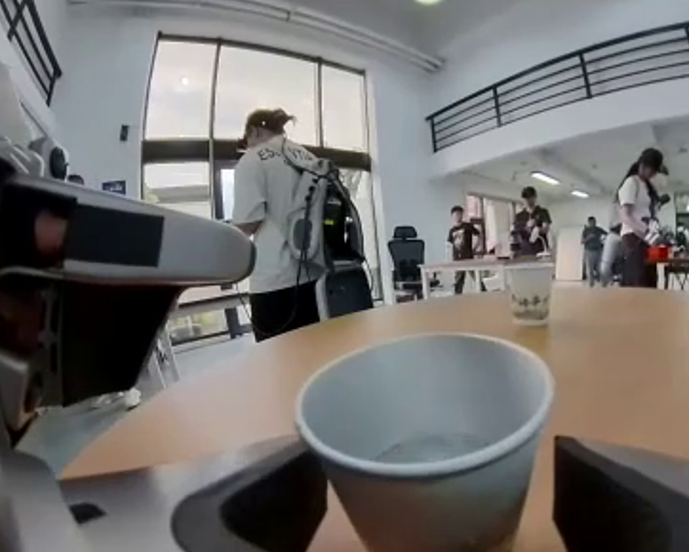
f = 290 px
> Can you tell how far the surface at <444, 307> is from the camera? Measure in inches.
22.2
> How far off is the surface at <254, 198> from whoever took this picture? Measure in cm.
122.2
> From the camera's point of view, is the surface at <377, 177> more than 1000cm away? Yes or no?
no
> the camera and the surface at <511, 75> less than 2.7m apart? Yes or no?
no
